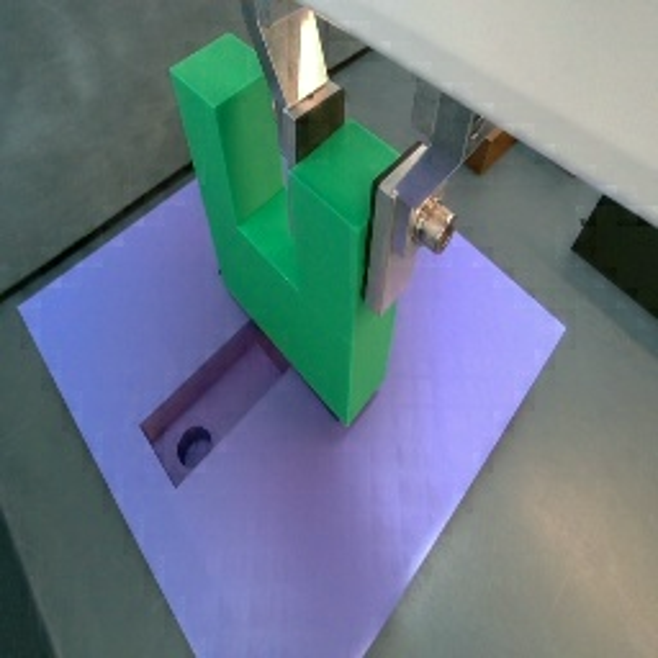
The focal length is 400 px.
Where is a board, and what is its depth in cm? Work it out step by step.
Pixel: (451, 466)
Opposite edges: (57, 279), (448, 521)
Size in the image = √((448 - 57)² + (521 - 279)²) = 460 px
Real size ≈ 24.3 cm
Distance from the camera = focal length · real size / size in the image = 400 · 24.3 / 460 = 21.1 cm
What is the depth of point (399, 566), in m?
0.18
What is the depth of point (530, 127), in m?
0.06
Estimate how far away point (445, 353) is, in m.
0.23
